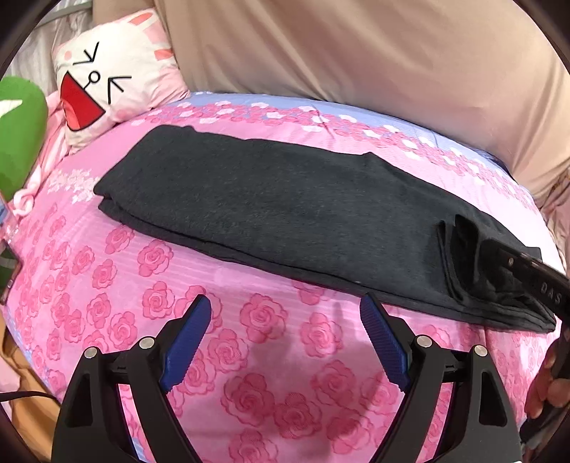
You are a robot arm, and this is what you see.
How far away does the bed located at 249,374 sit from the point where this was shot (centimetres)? About 12.0 centimetres from the camera.
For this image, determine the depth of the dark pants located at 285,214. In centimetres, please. Roughly 19.6 centimetres from the viewpoint.
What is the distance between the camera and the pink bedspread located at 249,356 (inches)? Roughly 5.0 inches.
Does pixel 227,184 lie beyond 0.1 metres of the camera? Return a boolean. true
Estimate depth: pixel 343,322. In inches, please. It's roughly 5.8 inches from the lens.
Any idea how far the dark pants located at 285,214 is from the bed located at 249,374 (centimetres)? Around 13.4 centimetres, point to point.
